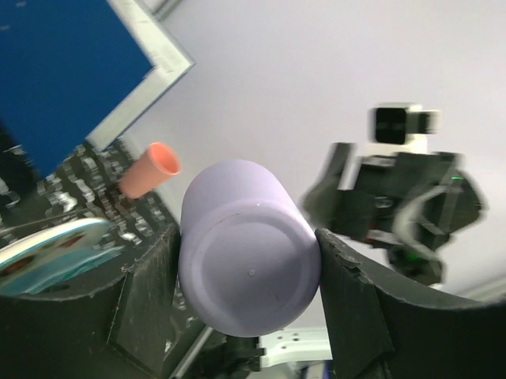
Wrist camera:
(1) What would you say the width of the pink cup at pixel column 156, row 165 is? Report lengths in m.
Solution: 0.070 m.
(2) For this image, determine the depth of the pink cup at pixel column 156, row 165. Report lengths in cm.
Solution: 65.9 cm.
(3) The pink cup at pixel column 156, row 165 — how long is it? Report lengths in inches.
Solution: 6.0 in.
